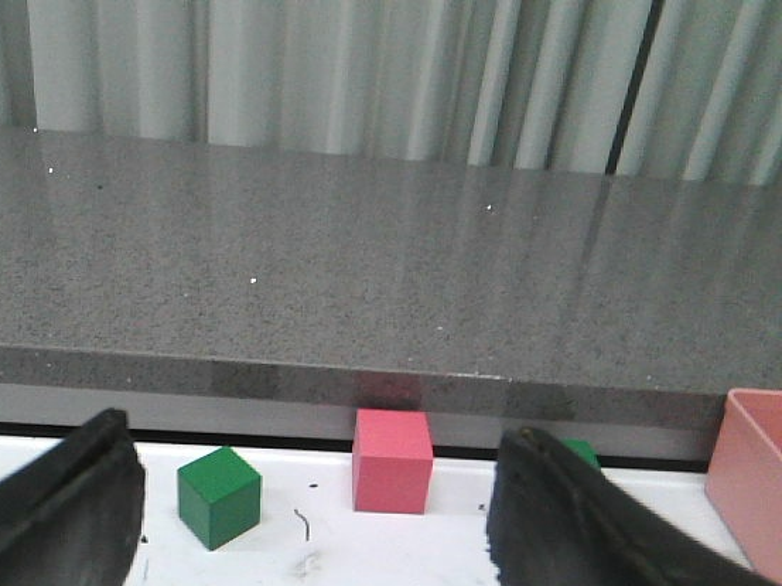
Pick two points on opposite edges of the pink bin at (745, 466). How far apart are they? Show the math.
Real size ≈ 13.0 cm
Edges: (743, 389), (743, 549)
Apparent size = 549 - 389 = 160 px
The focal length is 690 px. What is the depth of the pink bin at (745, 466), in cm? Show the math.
Depth = focal length * real size / apparent size = 690 * 13.0 / 160 = 56.1 cm
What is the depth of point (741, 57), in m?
1.081
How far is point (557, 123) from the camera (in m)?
1.179
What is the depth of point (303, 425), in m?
0.634
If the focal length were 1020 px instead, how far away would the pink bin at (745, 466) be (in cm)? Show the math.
Depth = focal length * real size / apparent size = 1020 * 13.0 / 160 = 82.9 cm
